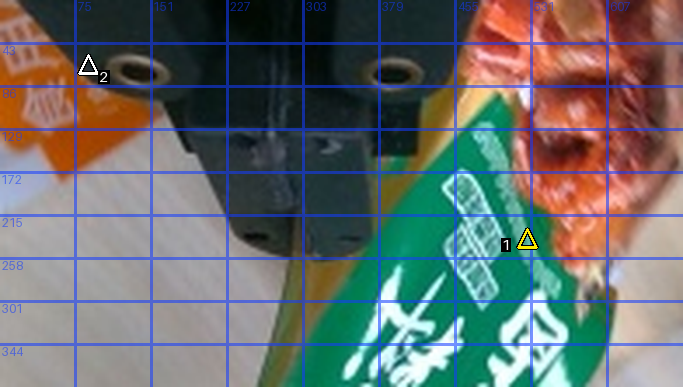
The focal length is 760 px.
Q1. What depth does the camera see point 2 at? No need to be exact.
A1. 3 inches

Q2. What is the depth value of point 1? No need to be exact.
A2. 7 inches

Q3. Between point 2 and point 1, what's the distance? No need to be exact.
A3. 5 inches

